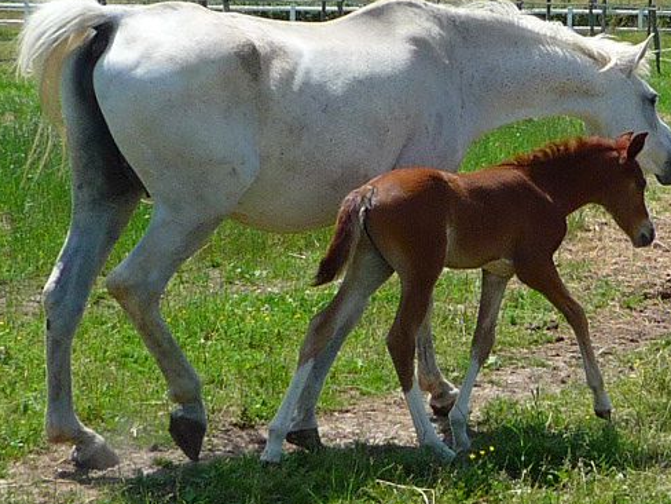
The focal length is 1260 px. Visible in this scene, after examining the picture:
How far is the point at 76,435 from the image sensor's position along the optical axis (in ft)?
18.0

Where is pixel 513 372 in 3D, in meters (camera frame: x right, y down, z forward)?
(0.99, 0.67, 6.97)

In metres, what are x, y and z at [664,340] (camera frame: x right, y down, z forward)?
(1.96, 0.53, 7.45)

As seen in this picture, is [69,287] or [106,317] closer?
[69,287]

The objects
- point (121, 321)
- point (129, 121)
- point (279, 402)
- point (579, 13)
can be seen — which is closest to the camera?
point (129, 121)

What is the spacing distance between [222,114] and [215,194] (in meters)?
0.35

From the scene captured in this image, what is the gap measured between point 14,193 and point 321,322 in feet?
17.0

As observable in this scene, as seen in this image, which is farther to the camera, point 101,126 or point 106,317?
point 106,317

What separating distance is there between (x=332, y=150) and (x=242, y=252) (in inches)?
139

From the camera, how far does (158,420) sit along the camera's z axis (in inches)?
237

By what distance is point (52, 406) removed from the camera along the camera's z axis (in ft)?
18.1

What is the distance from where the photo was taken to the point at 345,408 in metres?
6.35

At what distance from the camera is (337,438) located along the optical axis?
5940 millimetres

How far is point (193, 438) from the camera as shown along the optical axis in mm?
5534

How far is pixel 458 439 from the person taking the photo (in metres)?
5.61

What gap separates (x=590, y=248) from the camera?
9.73 meters

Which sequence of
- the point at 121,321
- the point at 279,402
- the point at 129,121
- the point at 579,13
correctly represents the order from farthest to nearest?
the point at 579,13, the point at 121,321, the point at 279,402, the point at 129,121

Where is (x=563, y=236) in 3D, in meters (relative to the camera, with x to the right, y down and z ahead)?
(1.06, -0.07, 5.86)

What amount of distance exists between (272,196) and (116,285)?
83cm

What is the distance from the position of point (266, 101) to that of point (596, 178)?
1653 mm

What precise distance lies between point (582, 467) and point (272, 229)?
6.06 feet

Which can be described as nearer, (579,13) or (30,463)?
(30,463)

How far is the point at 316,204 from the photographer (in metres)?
5.92
